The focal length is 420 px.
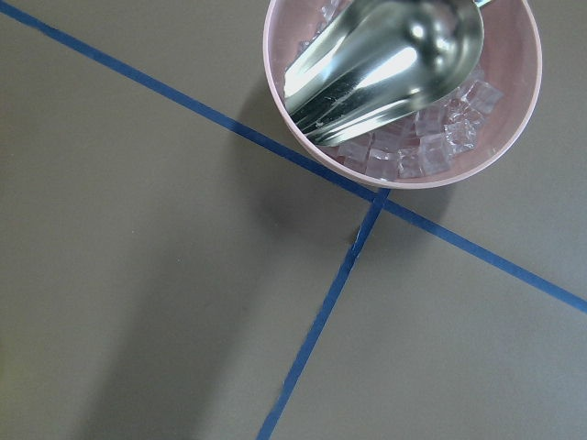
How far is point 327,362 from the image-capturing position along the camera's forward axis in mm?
359

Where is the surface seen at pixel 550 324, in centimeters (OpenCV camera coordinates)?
(22.7, 9.4, 37.5)

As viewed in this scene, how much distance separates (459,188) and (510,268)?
8.4 centimetres

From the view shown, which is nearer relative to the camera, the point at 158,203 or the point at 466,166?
the point at 466,166

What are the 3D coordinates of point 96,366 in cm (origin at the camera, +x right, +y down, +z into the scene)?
(-16.2, 12.1, 34.7)

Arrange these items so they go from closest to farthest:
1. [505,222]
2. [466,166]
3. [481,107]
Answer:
[466,166], [481,107], [505,222]

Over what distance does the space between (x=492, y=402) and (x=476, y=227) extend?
5.97 inches

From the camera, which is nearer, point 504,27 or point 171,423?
point 504,27

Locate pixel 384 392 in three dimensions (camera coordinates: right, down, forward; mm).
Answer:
(76, 148, 359)

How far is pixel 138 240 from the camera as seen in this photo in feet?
1.184

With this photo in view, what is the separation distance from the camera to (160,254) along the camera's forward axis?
1.183ft

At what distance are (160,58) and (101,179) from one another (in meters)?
0.120

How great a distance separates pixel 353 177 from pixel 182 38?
218 mm

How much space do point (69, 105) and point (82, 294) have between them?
0.164 metres

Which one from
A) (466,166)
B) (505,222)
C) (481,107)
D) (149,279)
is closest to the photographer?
(466,166)

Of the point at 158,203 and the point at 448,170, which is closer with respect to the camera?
the point at 448,170

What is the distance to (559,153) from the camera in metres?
0.394

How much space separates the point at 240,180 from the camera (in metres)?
0.372

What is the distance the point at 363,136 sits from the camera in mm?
328

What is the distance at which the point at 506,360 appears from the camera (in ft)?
1.211

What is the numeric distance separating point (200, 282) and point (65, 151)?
16.3 centimetres

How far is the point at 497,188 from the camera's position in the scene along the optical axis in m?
0.386

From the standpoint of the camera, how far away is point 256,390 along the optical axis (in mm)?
353
